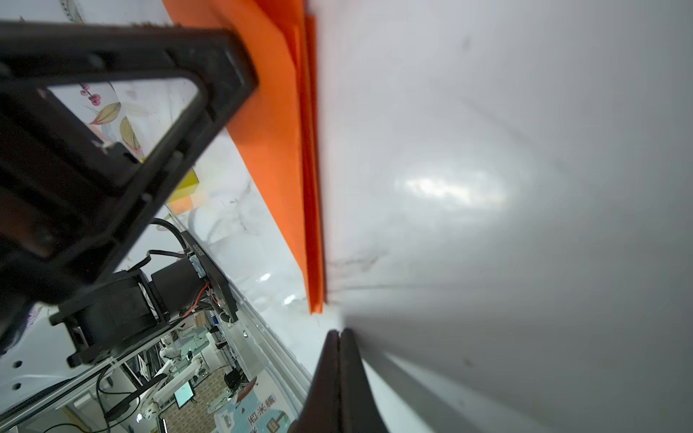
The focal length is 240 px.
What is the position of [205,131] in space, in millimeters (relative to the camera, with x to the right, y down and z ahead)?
(-39, -21, 72)

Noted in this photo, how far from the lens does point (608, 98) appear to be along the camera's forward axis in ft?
0.09

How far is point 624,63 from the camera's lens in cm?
2.5

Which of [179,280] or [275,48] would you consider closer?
[275,48]

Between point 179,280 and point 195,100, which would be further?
point 179,280

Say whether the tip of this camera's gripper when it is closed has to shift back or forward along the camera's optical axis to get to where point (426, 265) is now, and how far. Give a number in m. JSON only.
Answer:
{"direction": "back", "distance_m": 0.040}

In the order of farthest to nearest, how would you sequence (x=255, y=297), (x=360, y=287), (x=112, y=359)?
1. (x=112, y=359)
2. (x=255, y=297)
3. (x=360, y=287)

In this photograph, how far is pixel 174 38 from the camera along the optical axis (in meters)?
0.06

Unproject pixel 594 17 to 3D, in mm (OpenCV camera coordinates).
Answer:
(27, -18, 25)

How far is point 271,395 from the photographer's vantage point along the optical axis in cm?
24.8

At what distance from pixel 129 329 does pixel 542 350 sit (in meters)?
0.38

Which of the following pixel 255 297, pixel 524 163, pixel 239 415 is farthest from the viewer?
pixel 239 415

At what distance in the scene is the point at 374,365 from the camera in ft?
0.30

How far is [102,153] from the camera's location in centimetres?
8.2

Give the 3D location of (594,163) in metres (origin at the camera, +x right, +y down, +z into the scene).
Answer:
(0.031, -0.005, 0.029)

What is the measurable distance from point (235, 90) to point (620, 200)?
0.08 metres

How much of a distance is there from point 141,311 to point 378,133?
37.5 cm

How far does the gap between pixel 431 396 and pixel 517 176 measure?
6.7cm

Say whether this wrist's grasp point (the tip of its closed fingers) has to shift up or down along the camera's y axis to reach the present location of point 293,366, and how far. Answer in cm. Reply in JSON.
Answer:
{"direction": "down", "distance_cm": 6.9}

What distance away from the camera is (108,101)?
0.49 m

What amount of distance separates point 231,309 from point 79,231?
0.942ft

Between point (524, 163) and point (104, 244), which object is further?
point (104, 244)

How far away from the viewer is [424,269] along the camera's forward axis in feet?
0.18

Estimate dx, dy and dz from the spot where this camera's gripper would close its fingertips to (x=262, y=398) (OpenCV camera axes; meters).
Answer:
(-0.076, 0.135, 0.153)

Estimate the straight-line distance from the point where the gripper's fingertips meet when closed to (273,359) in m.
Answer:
0.19

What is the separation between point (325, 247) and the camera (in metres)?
0.08

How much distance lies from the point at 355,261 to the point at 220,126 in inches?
2.21
